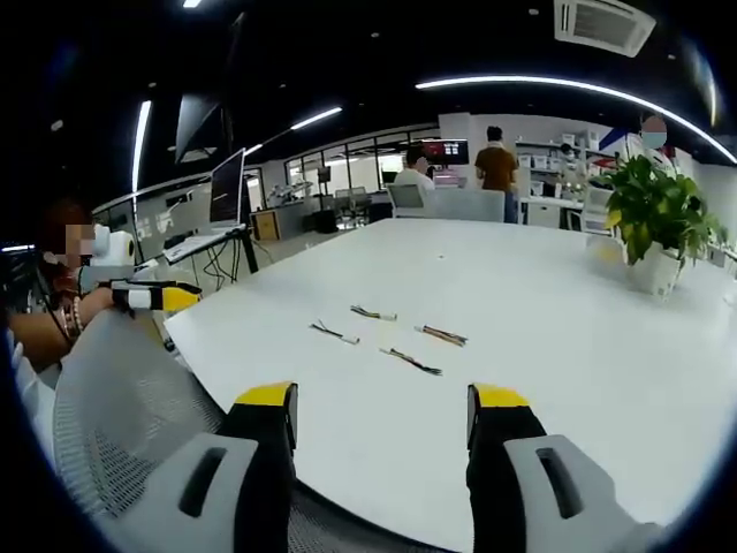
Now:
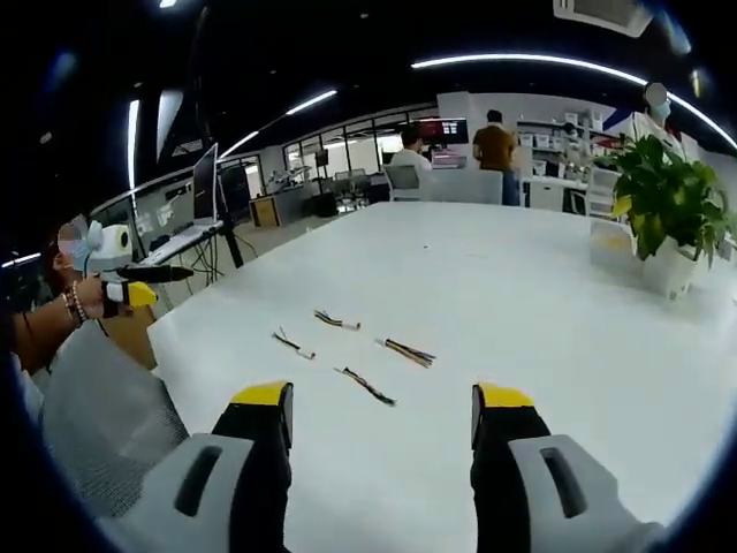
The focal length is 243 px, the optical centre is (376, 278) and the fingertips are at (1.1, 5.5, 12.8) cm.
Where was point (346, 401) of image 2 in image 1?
[391, 376]
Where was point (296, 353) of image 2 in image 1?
[339, 339]
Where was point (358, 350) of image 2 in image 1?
[399, 336]
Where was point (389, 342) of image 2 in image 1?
[426, 328]
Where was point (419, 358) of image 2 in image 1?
[456, 340]
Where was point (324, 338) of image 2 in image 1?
[364, 327]
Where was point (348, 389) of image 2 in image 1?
[393, 366]
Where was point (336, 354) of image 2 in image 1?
[379, 339]
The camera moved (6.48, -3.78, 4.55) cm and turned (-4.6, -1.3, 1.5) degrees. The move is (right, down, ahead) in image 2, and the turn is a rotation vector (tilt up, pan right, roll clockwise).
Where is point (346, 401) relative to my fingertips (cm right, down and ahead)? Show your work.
Match in image 1: (391, 376)
Lens distortion: too large to triangulate
Depth by eye ≈ 23.1 cm
Right of the camera ≈ -3.3 cm
Down from the camera ≈ 13.0 cm
Offset = (right, down, depth) - fingertips = (-3.3, 13.0, 23.1) - (1.1, 5.5, 12.8) = (-4.4, 7.5, 10.3) cm
Between the fingers? no
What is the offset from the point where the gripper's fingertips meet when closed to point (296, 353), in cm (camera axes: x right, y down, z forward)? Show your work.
Match in image 1: (339, 339)
Lens distortion: too large to triangulate
Depth by eye ≈ 30.8 cm
Right of the camera ≈ -11.0 cm
Down from the camera ≈ 10.3 cm
Offset = (right, down, depth) - fingertips = (-11.0, 10.3, 30.8) - (1.1, 5.5, 12.8) = (-12.1, 4.8, 18.0) cm
Between the fingers? no
